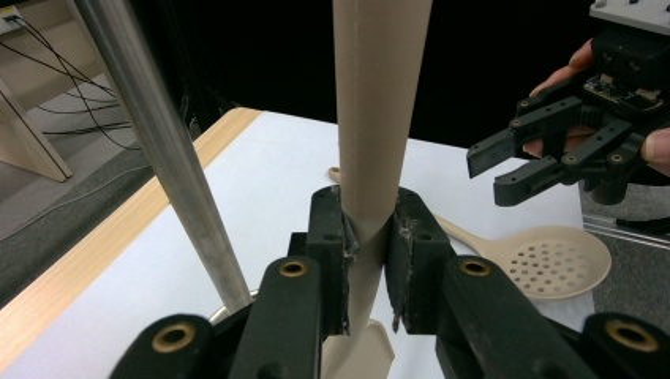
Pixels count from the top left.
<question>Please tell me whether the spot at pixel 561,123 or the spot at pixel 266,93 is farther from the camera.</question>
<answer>The spot at pixel 266,93.</answer>
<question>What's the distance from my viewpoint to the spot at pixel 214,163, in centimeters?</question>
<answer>52.8 cm.</answer>
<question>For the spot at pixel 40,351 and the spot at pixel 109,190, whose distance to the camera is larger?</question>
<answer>The spot at pixel 109,190.</answer>
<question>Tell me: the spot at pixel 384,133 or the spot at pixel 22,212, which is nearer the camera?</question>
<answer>The spot at pixel 384,133.</answer>
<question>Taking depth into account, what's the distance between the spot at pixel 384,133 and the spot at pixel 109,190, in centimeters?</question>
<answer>166.8 cm.</answer>
